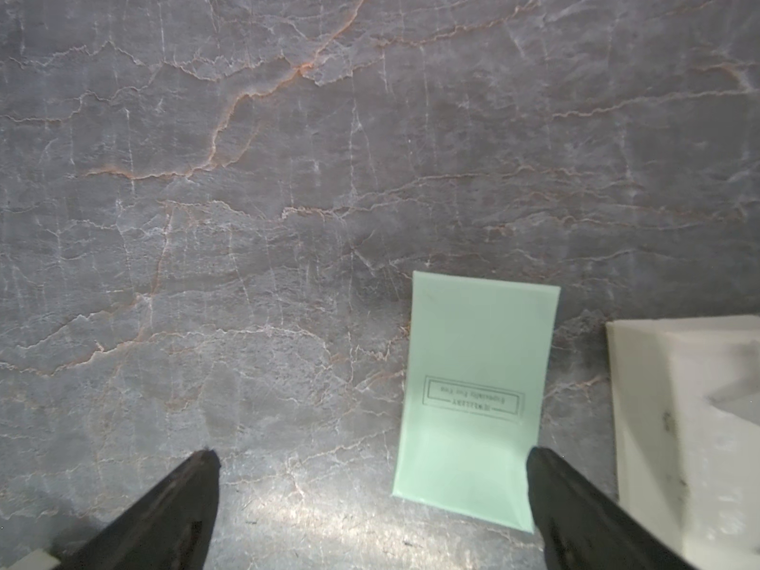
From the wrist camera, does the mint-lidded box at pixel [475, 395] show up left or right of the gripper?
Right
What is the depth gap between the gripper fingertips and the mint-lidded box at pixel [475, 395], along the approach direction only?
0.9in
